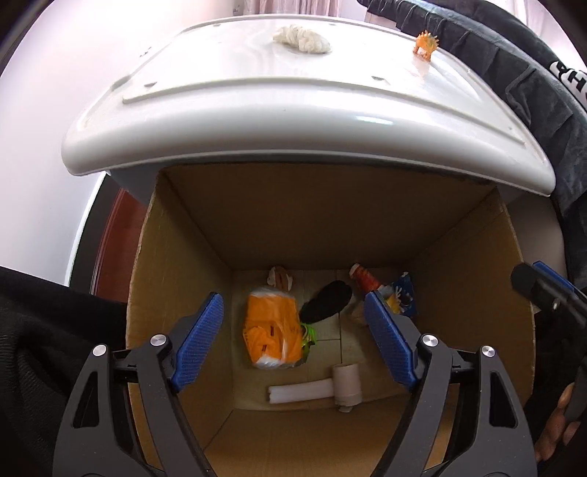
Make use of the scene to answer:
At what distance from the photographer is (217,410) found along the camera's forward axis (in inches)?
9.43

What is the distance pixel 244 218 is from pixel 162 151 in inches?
5.03

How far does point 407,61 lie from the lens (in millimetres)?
211

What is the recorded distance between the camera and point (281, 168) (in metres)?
0.171

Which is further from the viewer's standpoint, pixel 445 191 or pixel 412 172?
pixel 445 191

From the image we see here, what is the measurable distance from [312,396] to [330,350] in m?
0.092

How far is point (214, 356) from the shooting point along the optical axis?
10.84 inches

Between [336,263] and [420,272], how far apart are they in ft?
0.511

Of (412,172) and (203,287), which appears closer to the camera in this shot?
(412,172)

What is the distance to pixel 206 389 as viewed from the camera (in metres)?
0.224

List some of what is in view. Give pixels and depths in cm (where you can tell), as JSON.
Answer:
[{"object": "little orange toy", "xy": [425, 42]}, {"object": "worktop", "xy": [256, 91], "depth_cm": 13.5}, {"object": "cardboard box", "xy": [183, 257], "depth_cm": 20.9}, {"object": "paper roll", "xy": [347, 383], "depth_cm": 31.6}, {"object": "white tube", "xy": [301, 390], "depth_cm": 32.9}]

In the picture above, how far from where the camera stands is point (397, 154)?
0.133 m

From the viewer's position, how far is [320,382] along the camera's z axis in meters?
0.341

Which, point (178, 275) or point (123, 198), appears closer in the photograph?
point (178, 275)

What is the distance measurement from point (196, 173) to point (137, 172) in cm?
6.2

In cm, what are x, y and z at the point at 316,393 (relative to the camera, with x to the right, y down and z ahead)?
(3.6, 27.2, 32.9)

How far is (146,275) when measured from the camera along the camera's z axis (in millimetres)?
138

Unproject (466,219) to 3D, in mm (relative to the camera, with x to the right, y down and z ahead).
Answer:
(227, -27, 236)
